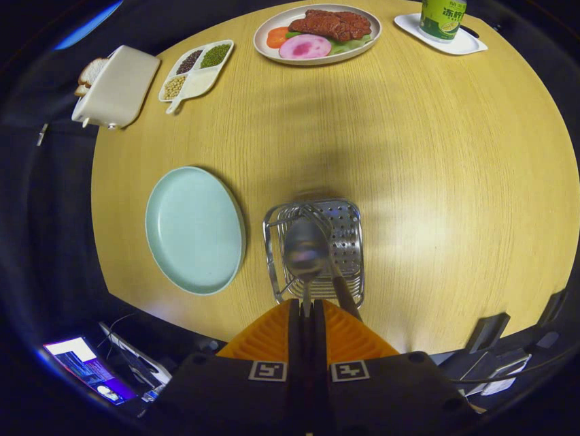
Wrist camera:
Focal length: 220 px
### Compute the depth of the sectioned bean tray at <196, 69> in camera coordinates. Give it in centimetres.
29.5 centimetres

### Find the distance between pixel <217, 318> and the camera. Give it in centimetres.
33.8 centimetres

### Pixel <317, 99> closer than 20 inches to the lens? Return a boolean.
true

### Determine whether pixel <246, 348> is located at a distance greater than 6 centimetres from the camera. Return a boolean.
true

